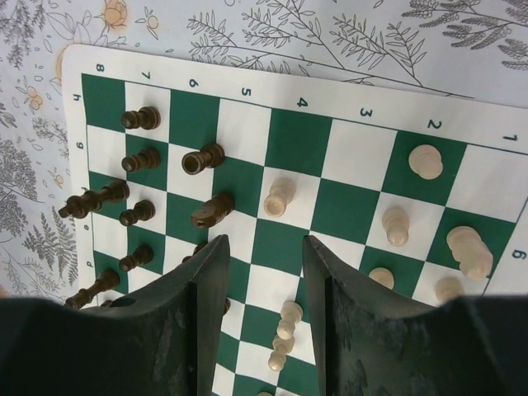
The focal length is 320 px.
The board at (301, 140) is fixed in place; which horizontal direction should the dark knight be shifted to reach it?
Right.
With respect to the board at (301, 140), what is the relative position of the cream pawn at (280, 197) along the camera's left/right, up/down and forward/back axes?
14 mm left, then 35 mm down, then 15 mm back.
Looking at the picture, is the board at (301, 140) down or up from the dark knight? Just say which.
Up.
